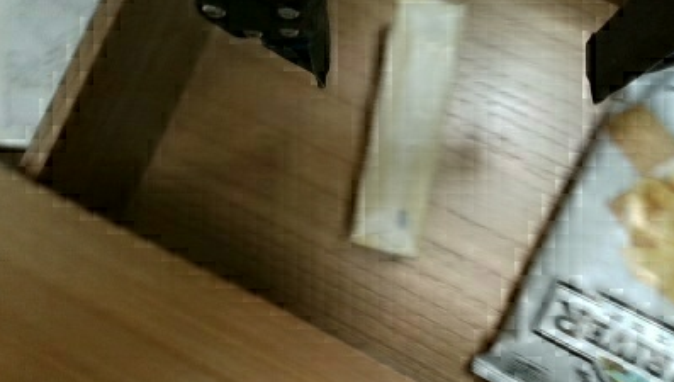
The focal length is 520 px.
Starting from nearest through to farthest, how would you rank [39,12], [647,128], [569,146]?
[647,128], [569,146], [39,12]

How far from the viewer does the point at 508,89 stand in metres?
0.27

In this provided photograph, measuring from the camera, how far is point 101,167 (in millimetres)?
233

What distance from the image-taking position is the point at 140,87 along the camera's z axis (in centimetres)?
23.4

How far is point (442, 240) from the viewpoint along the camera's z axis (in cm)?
26.5

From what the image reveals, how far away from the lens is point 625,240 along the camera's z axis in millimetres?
229

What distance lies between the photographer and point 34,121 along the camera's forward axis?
1.032 feet

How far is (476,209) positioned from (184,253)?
0.15m

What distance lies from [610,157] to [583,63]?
0.06 meters

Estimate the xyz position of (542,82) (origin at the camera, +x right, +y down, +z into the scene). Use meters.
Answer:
(0.105, -0.056, 0.265)

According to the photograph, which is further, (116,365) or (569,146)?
(569,146)

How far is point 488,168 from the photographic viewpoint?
0.26m

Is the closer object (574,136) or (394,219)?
(394,219)

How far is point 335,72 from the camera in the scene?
0.27 metres

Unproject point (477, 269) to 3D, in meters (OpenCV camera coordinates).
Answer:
(0.071, 0.039, 0.262)

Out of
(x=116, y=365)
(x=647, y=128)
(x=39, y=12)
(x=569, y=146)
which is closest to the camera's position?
(x=116, y=365)

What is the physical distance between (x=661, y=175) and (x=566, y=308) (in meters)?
0.07

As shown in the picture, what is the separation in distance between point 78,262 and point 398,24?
16.2 centimetres

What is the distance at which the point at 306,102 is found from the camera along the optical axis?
0.893ft

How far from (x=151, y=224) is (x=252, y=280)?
0.196 ft

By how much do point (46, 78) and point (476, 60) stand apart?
0.25 meters

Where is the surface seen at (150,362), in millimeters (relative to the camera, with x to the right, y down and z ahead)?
(-62, 57, 178)
